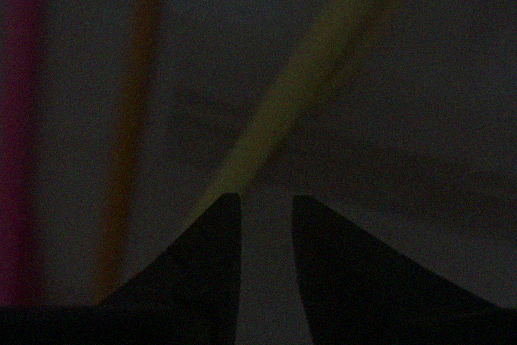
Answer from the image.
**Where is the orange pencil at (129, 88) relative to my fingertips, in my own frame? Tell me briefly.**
That's 4.0 centimeters to the left, 1.8 centimeters up and 4.4 centimeters forward.

